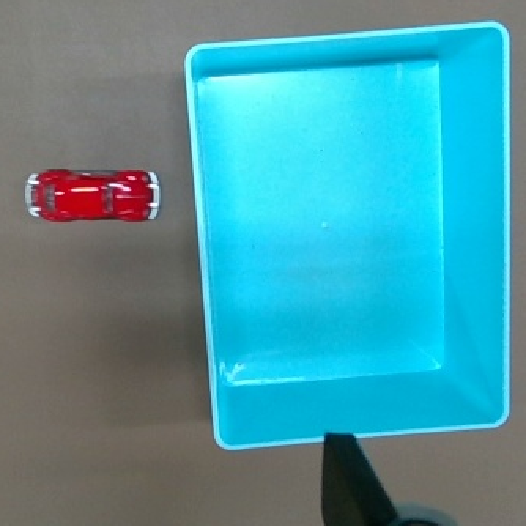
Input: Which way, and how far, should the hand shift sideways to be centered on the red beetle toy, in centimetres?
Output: 6.6 to the left
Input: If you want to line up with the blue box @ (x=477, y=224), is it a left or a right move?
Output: right
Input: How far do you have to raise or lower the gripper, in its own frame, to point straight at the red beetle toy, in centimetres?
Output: 4.5 up
